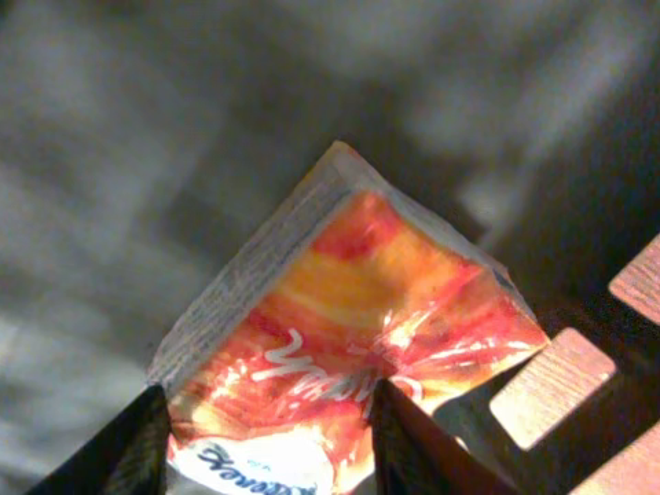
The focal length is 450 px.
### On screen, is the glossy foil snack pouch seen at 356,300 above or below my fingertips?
The glossy foil snack pouch seen at 356,300 appears above the fingertips in the picture.

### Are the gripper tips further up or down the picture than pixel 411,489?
The gripper tips are further up in the picture.

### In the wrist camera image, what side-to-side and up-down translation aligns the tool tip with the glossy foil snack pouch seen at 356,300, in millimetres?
Needs 16 mm to the right and 28 mm up to point at the glossy foil snack pouch seen at 356,300.

